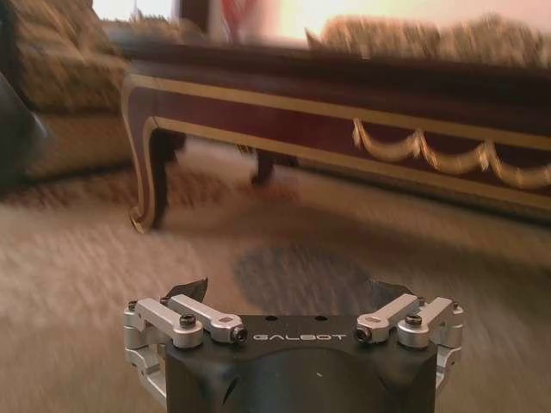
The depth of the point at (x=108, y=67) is 116.6 centimeters.
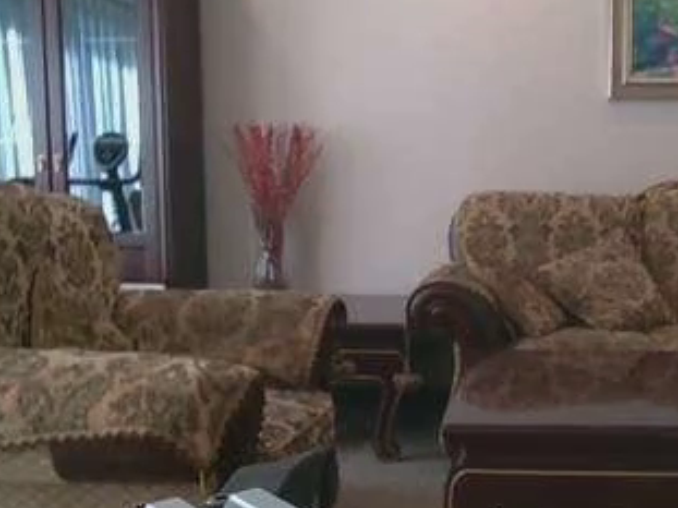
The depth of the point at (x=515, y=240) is 339.7 centimeters.
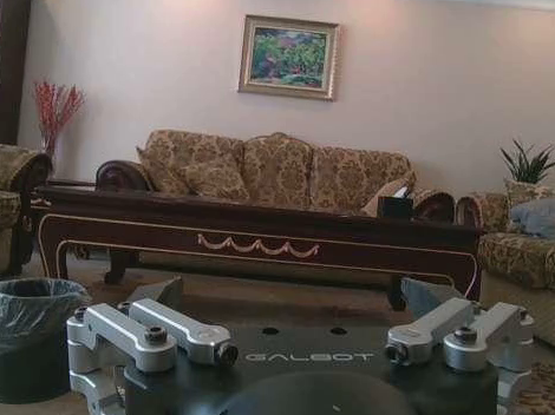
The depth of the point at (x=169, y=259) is 284.8 centimeters.
